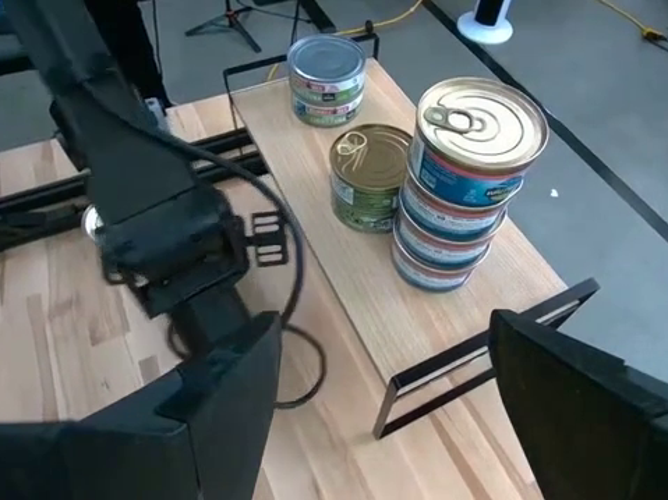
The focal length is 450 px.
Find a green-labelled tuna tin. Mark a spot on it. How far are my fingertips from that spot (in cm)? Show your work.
Where the fingertips would meet: pixel (394, 329), depth: about 10.9 cm
Green-labelled tuna tin: pixel (327, 57), depth: about 49.1 cm
Forward = object depth - fingertip depth = 49.1 - 10.9 = 38.2 cm
Right of the fingertips: about -3.6 cm
Down from the fingertips: about -23.1 cm
Distance = sqrt(forward^2 + right^2 + down^2) = sqrt(38.2^2 + (-3.6)^2 + (-23.1)^2) = 44.8 cm
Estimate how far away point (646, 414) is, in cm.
5.9
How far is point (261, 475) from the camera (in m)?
0.45
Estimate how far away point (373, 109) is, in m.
0.55
